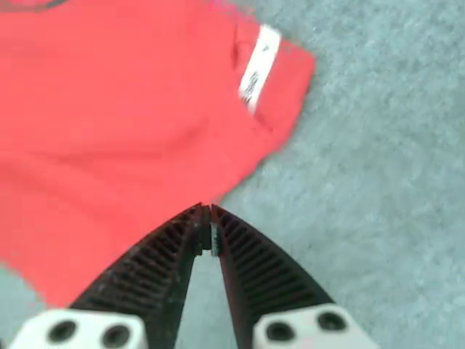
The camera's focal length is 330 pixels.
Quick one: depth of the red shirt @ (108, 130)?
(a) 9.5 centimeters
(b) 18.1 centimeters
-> (b)
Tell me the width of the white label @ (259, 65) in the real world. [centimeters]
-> 1.2 centimeters
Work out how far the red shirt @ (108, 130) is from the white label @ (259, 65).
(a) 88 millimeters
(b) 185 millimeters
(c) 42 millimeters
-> (a)
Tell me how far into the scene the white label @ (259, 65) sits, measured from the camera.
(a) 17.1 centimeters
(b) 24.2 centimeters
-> (a)
